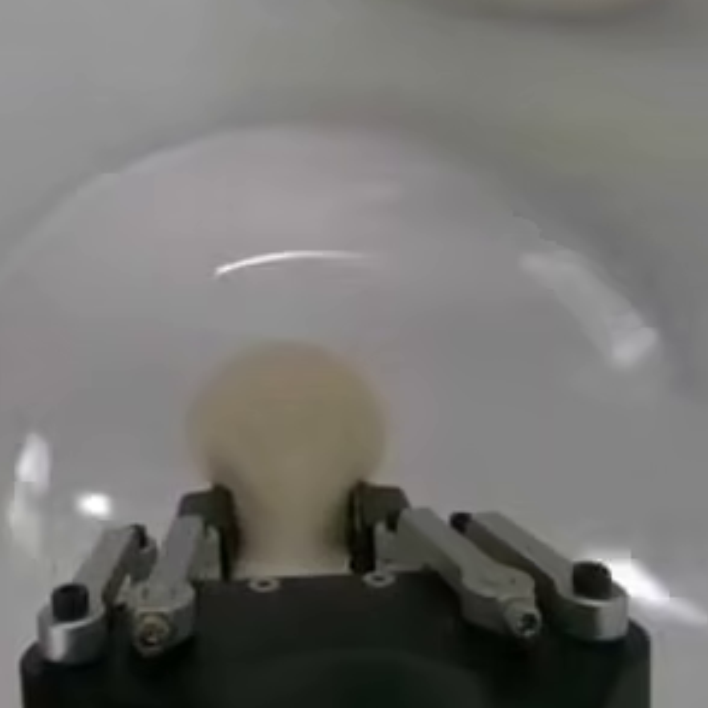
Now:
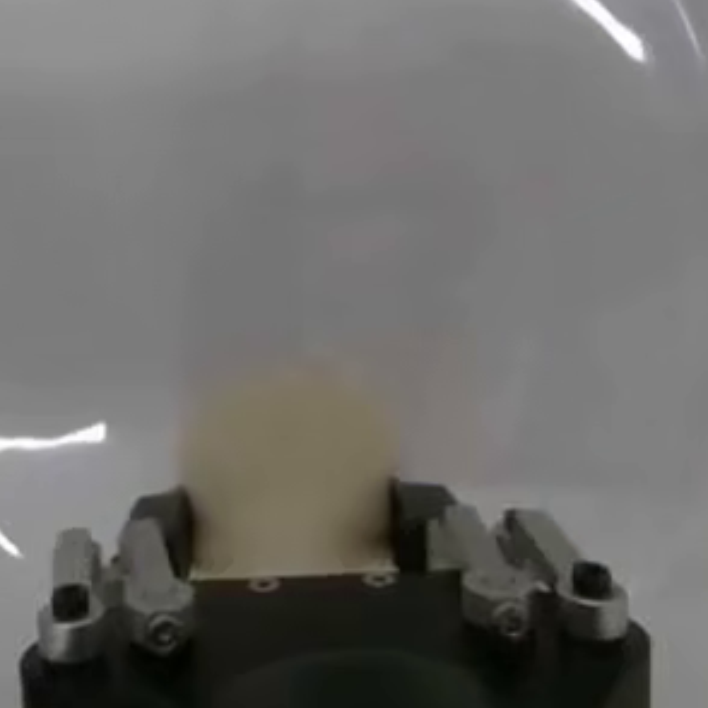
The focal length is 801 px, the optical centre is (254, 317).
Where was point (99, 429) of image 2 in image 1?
hidden
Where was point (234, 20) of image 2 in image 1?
[333, 356]
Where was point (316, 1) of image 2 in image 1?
[394, 353]
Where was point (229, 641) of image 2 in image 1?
on the gripper
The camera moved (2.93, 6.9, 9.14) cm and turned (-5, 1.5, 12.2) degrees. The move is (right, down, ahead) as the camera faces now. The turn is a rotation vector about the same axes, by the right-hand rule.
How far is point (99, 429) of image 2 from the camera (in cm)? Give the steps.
Match in image 1: hidden, so can't triangulate
Depth ≈ 23.6 cm
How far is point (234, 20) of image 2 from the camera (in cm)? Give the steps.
Match in image 1: (333, 356)
Lens distortion: small
With the camera's turn undone = (333, 356) rotated by (5, -1.5, -12.2) degrees = (311, 271)
Disparity in y = 271 - 20 = 251 px
Pixels from centre = 271 - 317 = -46 px
Depth = (focal length × move down - pixels from centre × move ahead) / disparity = (801 × 6.9 - (-46) × 9.14) / 251 = (5526.9 - (-420.44)) / 251 = 5947.34 / 251 = 23.7 cm
